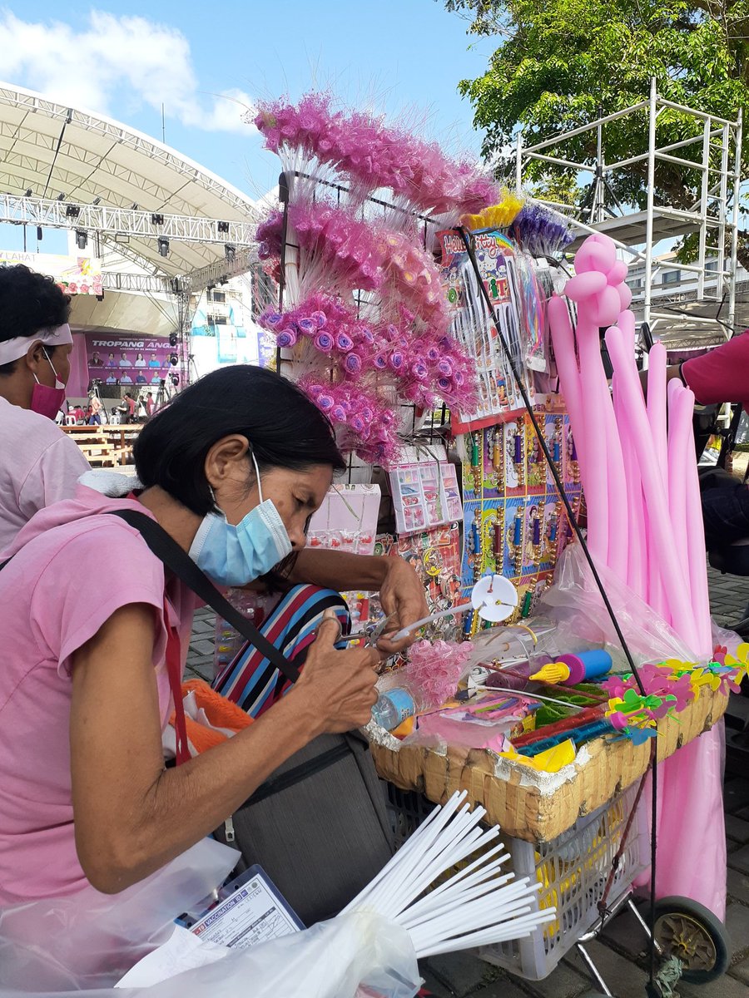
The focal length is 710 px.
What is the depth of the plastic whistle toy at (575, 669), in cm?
176.3
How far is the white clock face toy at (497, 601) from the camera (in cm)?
155.6
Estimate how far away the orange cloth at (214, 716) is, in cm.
135.7
